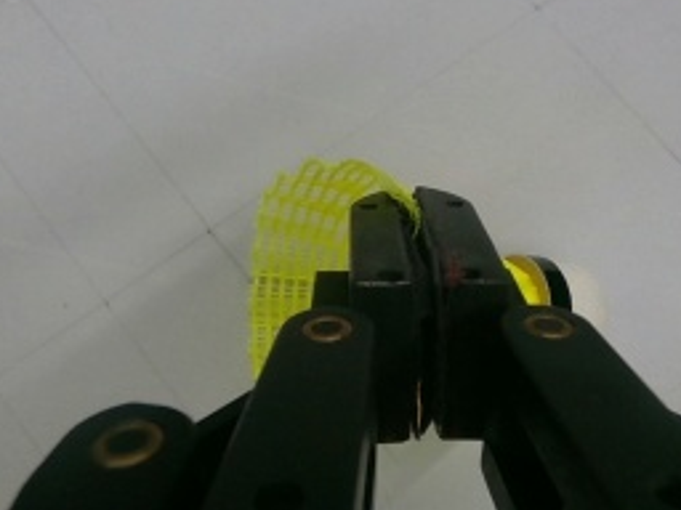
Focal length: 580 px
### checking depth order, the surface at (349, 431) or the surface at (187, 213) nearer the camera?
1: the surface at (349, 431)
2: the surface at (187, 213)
1: the surface at (349, 431)

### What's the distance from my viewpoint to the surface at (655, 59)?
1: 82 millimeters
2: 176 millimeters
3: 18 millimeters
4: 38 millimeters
2: 176 millimeters

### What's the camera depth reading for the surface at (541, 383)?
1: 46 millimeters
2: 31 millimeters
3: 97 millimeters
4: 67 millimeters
4: 67 millimeters

